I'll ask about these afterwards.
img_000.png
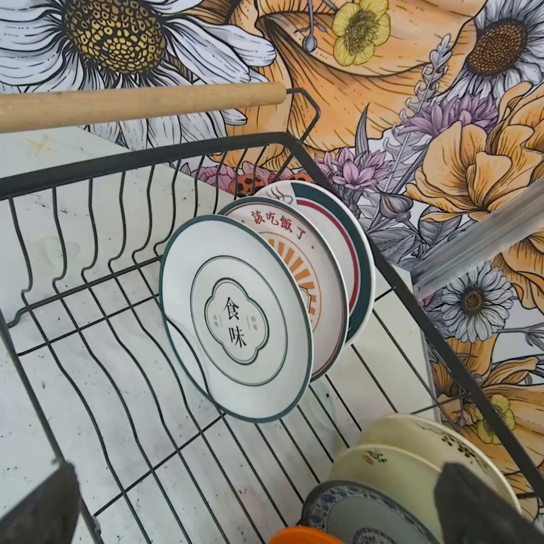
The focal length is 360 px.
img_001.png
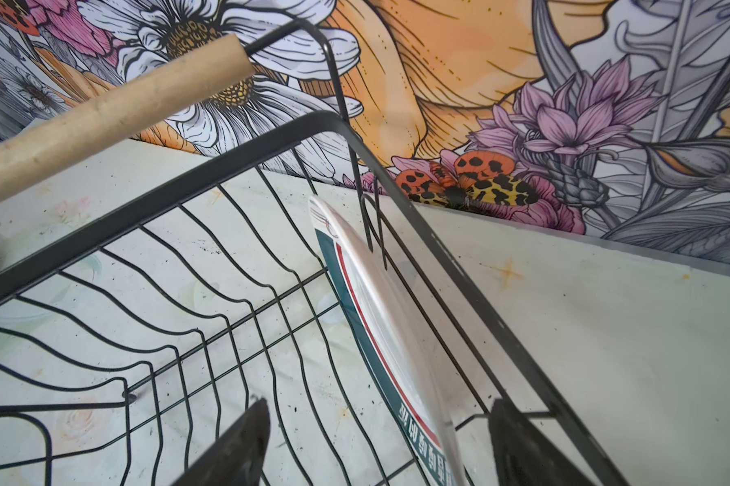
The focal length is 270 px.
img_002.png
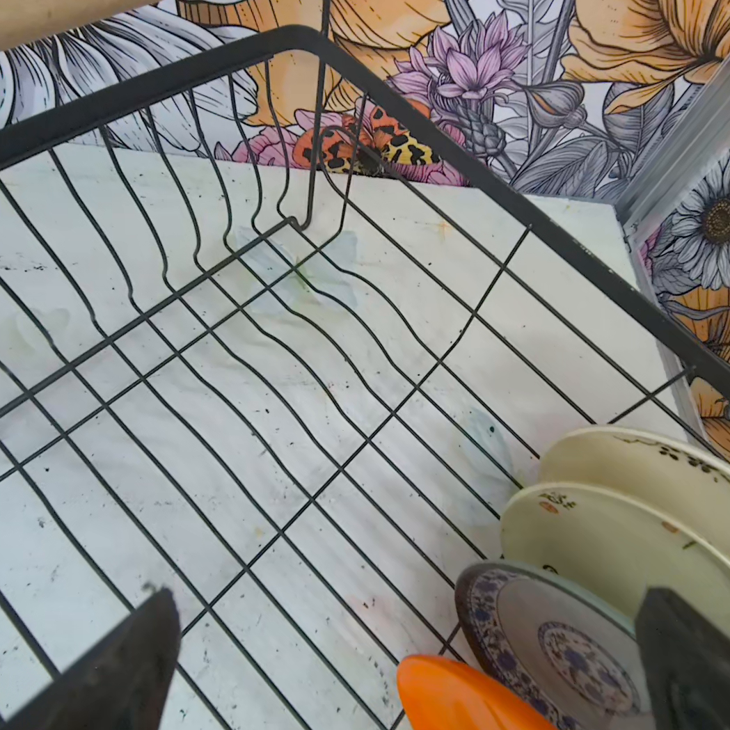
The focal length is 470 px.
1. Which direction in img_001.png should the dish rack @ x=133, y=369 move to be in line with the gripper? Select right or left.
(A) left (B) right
B
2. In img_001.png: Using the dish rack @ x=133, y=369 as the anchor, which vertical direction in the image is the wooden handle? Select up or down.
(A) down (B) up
B
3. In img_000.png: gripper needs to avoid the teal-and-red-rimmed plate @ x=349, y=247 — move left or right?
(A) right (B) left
B
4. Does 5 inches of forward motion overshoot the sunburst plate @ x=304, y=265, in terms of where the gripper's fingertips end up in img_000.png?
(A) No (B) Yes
A
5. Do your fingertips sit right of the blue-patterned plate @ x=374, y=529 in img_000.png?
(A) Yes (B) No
B
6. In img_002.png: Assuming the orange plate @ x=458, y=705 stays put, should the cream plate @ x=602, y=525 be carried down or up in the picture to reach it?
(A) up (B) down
B
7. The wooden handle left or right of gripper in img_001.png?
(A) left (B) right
A
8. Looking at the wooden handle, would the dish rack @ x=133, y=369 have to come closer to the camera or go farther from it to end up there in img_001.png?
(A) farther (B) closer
B
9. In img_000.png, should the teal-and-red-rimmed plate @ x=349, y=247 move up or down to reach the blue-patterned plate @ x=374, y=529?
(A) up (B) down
B
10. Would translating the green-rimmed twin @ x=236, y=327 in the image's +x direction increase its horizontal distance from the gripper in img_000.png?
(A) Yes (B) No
B
